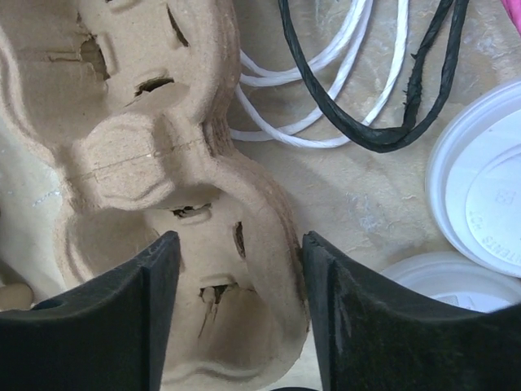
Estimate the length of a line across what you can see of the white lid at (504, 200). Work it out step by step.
Physical size ≈ 8.0 cm
Edge pixels: (504, 85), (504, 273)
Size in the image = 273 − 85 = 188 px
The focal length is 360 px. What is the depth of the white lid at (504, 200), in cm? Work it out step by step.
Depth = focal length × physical size / size in the image = 360 × 8.0 / 188 = 15.3 cm
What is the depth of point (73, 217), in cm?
15.1
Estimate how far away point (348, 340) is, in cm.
8.3
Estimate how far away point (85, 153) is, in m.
0.15
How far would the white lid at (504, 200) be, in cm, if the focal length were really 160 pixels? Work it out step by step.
Depth = focal length × physical size / size in the image = 160 × 8.0 / 188 = 6.8 cm
